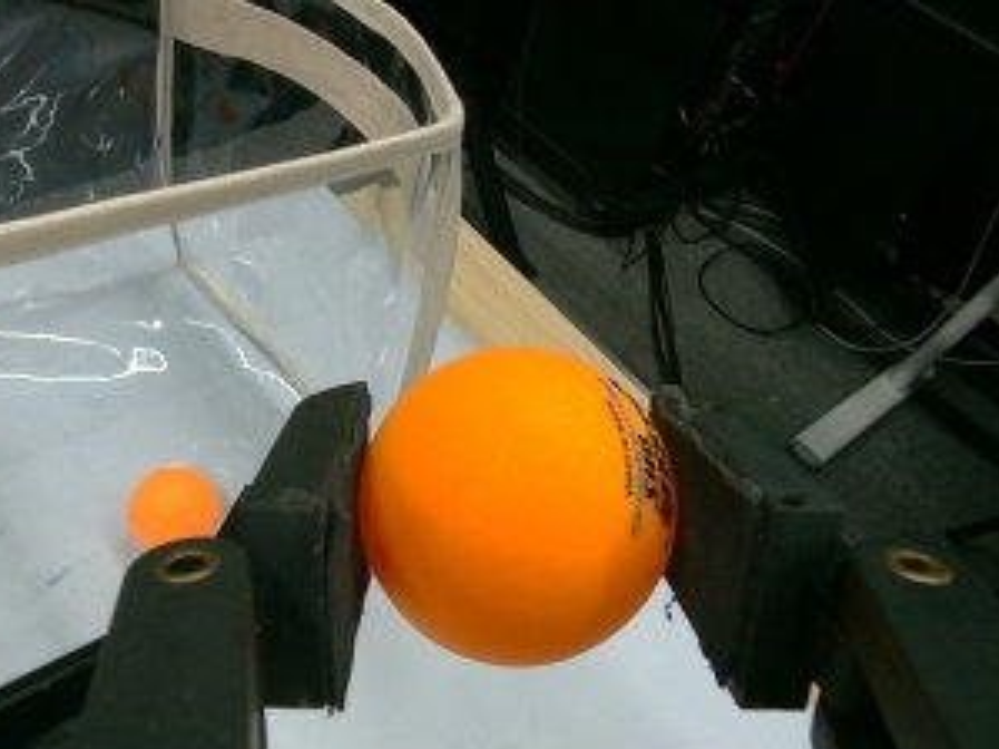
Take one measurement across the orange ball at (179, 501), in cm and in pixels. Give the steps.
Actual size ≈ 3.9 cm
Opposite edges: (127, 513), (218, 493)
Apparent size = √((218 - 127)² + (513 - 493)²) = 93 px
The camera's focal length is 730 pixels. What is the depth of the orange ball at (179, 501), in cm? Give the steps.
Depth = focal length · actual size / apparent size = 730 · 3.9 / 93 = 30.6 cm
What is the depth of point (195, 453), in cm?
37.4
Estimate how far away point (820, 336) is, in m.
1.593
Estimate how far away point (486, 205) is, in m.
1.538
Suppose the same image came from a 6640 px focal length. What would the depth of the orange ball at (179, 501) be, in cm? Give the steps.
Depth = focal length · actual size / apparent size = 6640 · 3.9 / 93 = 278.5 cm
